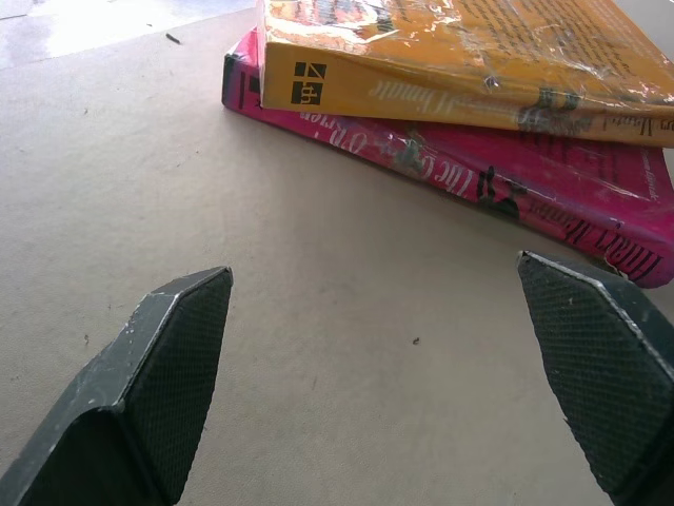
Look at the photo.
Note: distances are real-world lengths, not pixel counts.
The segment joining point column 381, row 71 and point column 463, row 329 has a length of 0.10 meters.
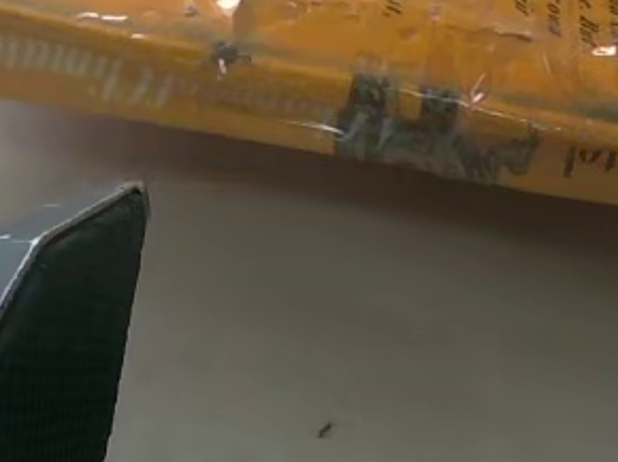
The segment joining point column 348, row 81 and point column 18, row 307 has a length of 0.09 meters.
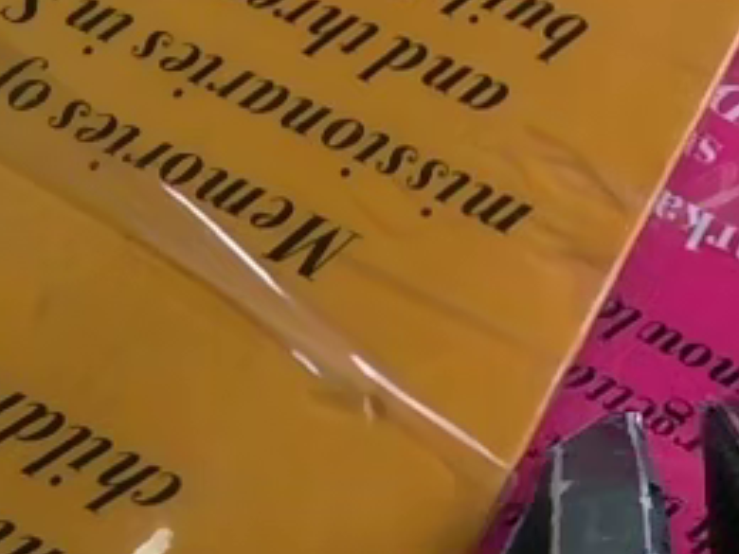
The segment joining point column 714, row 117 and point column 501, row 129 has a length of 0.02 meters.
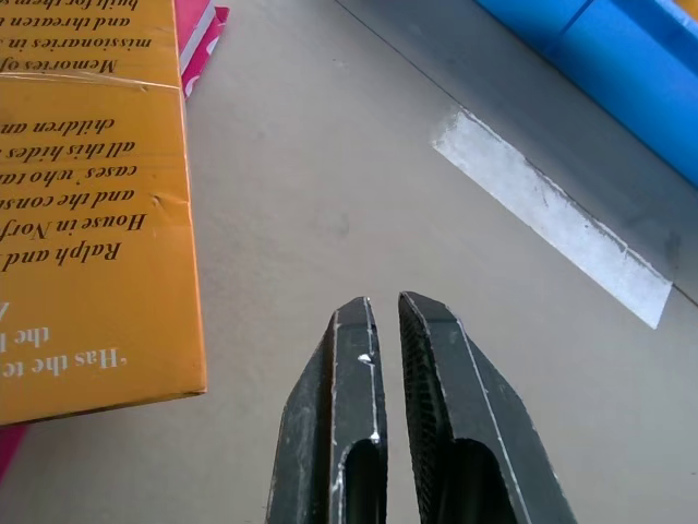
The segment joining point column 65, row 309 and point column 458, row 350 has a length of 0.08 meters.
